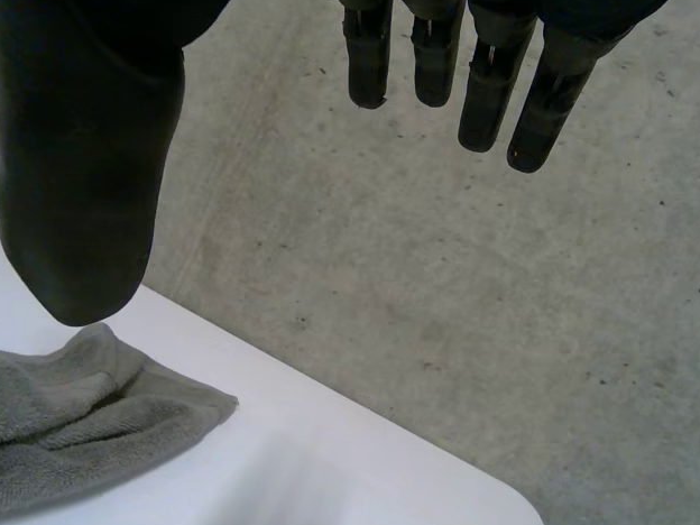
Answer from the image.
Point [183, 314] is how far from the camera? Use metres.
Answer:
It's roughly 0.700 meters from the lens.
Is point [48, 339] out past 1 meter from the camera? True or false?
Answer:
false
what depth is point [627, 73] at
Use metres.
Answer:
It's 0.579 meters away.
Depth reading at point [337, 223]? Use metres.
Answer:
Its depth is about 0.665 meters.
What's the distance to point [661, 303] from the camera position? Use metres.
Answer:
I'd estimate 0.611 meters.
So is point [268, 243] further from the camera than 2 meters, would you say? True or false?
Answer:
false
